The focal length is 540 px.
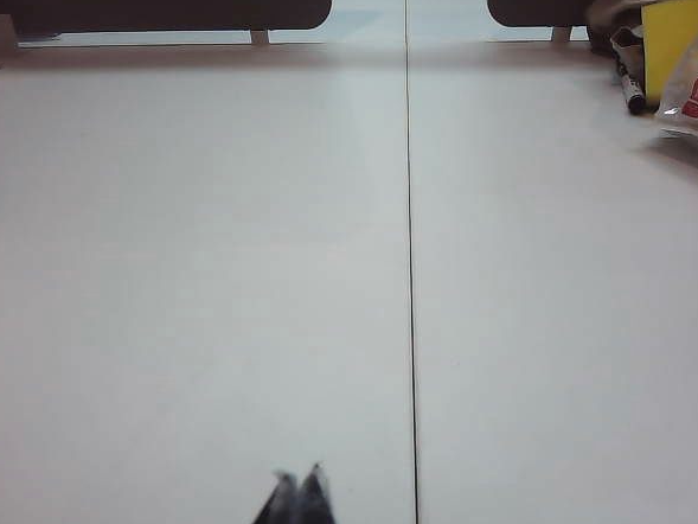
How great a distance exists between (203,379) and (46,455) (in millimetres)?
73

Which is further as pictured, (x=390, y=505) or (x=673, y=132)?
(x=673, y=132)

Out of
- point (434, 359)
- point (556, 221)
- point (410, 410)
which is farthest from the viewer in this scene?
point (556, 221)

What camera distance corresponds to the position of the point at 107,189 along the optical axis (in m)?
0.43

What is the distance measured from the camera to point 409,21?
0.83 m

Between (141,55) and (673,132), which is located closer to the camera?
(673,132)

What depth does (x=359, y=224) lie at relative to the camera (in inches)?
14.97

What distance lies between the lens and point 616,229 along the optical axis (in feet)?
1.20

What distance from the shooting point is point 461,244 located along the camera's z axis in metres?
0.36

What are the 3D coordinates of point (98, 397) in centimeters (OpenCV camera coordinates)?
(-12.1, 6.6, 26.3)

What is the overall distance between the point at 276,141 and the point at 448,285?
0.25m

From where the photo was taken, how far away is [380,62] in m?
0.67

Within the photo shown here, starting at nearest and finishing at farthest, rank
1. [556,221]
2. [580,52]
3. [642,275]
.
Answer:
1. [642,275]
2. [556,221]
3. [580,52]

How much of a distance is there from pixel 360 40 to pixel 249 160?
379mm

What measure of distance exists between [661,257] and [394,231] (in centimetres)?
16.9

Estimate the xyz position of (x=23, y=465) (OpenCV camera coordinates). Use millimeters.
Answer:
(-141, 88, 234)

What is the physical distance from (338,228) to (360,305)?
0.273 ft

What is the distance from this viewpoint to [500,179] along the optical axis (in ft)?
1.40

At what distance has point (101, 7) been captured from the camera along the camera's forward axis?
72.5 centimetres

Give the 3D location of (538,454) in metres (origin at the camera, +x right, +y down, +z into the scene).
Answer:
(0.081, 0.082, 0.229)

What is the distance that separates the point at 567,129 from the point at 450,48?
0.28m

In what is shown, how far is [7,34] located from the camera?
0.72 m
